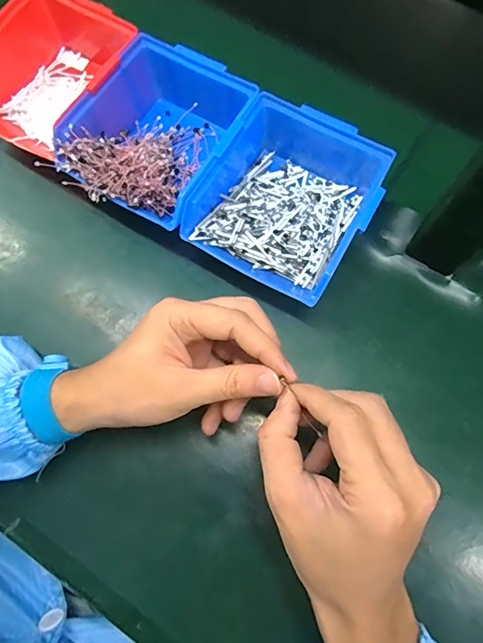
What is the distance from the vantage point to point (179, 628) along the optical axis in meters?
0.288

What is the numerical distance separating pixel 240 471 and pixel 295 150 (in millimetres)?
281

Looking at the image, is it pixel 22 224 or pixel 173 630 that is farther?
pixel 22 224

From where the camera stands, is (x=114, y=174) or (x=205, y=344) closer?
(x=205, y=344)

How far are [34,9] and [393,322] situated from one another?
0.422 meters

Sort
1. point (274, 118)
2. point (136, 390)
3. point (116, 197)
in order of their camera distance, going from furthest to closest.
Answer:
1. point (274, 118)
2. point (116, 197)
3. point (136, 390)

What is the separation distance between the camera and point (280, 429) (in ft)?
0.773

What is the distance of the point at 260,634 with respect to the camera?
0.293 m

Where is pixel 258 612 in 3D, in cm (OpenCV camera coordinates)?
(1.2, 20.0, 29.6)

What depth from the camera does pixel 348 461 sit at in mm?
206

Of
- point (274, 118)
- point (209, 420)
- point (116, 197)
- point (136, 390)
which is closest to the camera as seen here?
point (136, 390)

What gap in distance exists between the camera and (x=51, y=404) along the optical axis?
0.877ft

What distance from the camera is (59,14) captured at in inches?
15.92

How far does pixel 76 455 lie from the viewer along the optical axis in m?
0.332

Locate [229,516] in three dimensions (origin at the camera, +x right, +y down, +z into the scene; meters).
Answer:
(-0.009, 0.141, 0.310)

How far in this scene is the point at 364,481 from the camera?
0.199 meters

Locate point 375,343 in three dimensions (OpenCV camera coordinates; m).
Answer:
(0.111, 0.018, 0.349)

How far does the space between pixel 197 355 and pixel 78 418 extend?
8.5cm

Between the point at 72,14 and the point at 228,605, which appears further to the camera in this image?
the point at 72,14

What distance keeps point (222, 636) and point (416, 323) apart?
0.270 meters

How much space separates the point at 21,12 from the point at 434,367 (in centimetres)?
46.8

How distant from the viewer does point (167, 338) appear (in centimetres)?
25.5

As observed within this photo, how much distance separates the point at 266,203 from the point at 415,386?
0.648 feet
